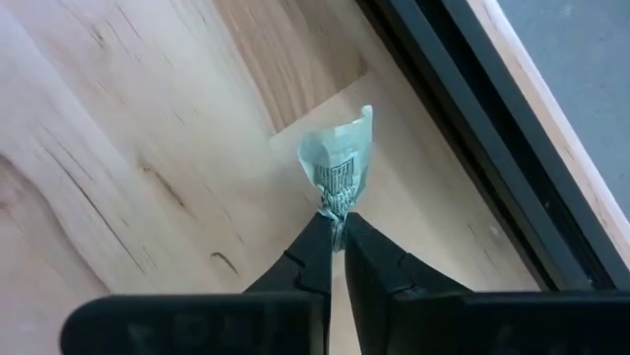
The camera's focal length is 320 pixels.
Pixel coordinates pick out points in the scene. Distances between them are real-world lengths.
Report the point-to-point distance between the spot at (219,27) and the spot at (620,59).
Approx. 154 millimeters.
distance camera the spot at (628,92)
Approx. 125 millimeters.
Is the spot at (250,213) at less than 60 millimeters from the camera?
No.
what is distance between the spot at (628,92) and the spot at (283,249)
Approx. 148 millimeters.
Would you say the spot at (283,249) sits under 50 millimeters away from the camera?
No.
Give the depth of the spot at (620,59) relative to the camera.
Approx. 125 millimeters.
